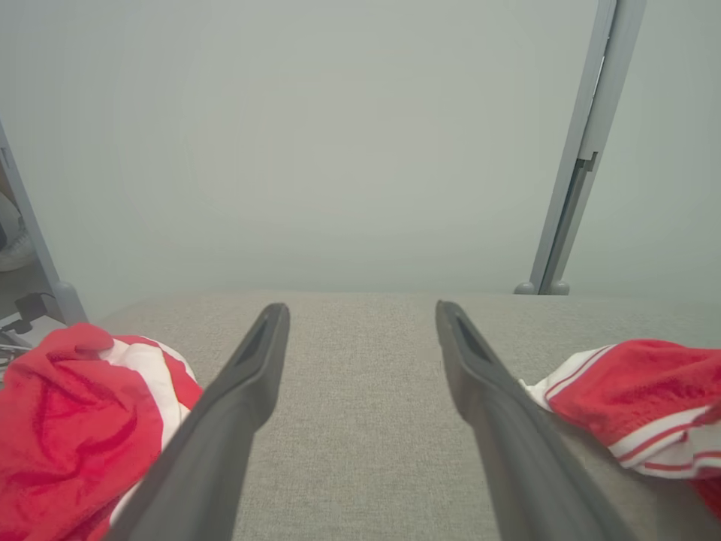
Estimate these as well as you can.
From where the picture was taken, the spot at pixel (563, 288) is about 0.772 m away.
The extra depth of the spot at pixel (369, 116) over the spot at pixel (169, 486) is 0.565 m.
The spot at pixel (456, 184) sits 0.669 m from the camera.
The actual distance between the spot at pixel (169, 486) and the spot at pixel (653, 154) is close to 0.843 m.
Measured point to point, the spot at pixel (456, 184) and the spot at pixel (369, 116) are 0.192 m apart.
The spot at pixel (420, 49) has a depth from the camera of 0.577 m.
